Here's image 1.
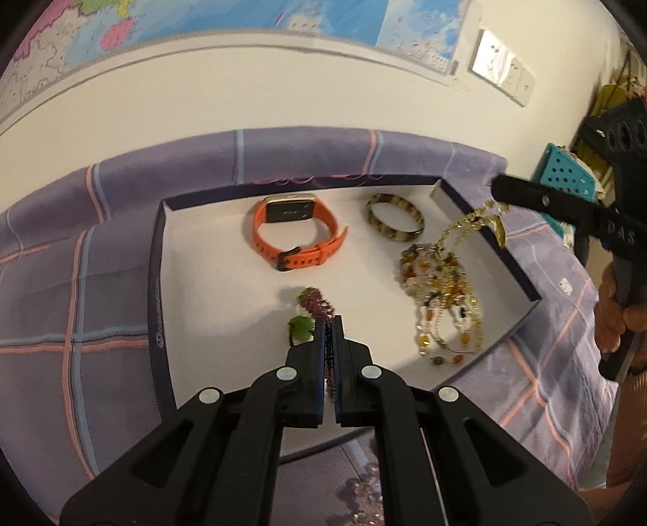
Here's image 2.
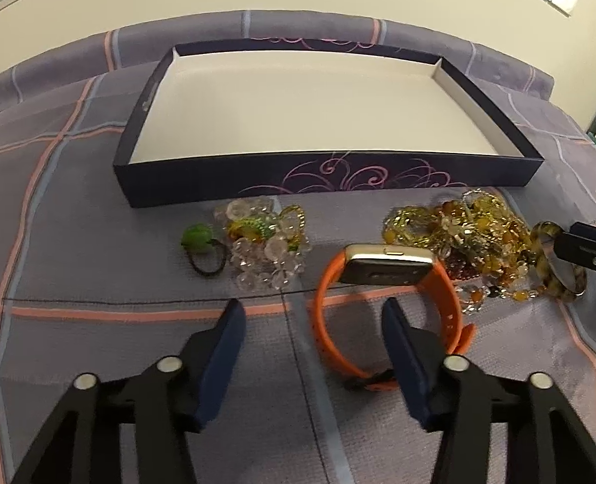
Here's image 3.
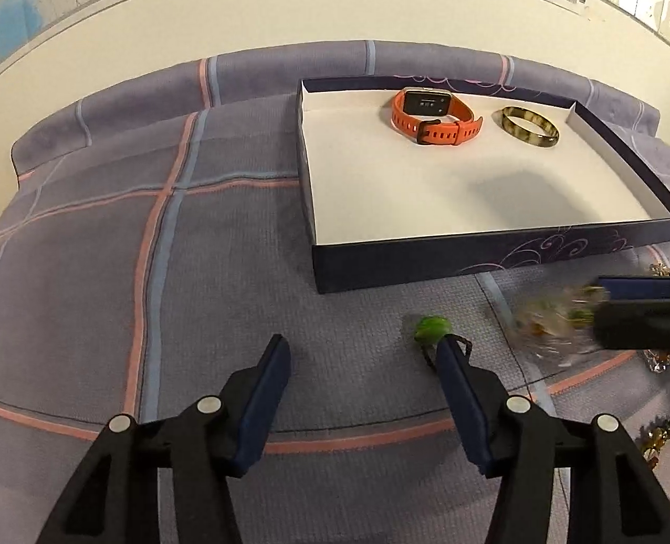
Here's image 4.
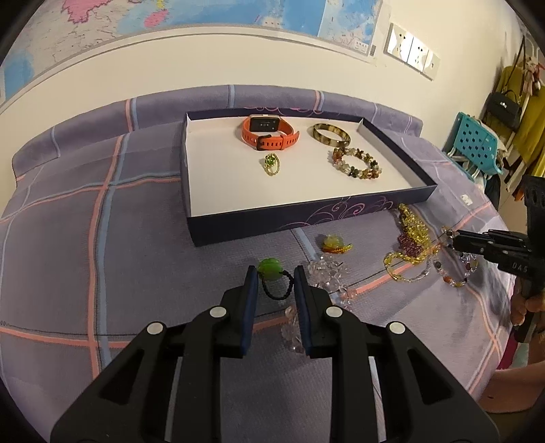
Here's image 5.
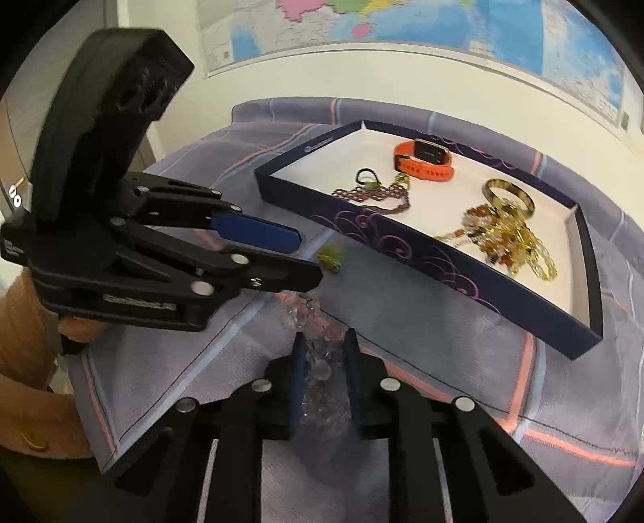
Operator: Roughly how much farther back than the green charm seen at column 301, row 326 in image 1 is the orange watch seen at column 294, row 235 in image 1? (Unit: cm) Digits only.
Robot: 5.8
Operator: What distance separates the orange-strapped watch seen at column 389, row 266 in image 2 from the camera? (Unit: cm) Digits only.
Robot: 12.7
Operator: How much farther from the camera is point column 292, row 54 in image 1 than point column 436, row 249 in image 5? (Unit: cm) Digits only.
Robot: 5.6
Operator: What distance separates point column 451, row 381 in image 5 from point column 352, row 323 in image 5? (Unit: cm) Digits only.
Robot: 6.4
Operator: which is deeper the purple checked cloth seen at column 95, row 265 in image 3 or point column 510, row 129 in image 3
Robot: point column 510, row 129 in image 3
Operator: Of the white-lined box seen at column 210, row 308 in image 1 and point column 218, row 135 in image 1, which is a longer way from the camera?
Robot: point column 218, row 135 in image 1
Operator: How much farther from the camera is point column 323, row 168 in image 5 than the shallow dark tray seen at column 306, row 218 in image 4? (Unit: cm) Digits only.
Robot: 8.1
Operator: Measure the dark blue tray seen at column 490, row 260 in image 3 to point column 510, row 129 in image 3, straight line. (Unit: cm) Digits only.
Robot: 17.0
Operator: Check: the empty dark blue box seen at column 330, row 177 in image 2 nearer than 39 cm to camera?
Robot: Yes
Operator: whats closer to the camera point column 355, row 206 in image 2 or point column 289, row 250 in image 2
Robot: point column 289, row 250 in image 2
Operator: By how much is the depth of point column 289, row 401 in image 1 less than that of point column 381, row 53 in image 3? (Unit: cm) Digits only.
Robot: 20.9
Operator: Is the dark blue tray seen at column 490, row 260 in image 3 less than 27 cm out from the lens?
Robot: Yes
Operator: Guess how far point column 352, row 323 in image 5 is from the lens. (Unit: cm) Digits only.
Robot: 13.6
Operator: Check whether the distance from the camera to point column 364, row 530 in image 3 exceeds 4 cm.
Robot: Yes
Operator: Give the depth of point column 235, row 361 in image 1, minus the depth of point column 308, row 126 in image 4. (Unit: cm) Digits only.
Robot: -16.8
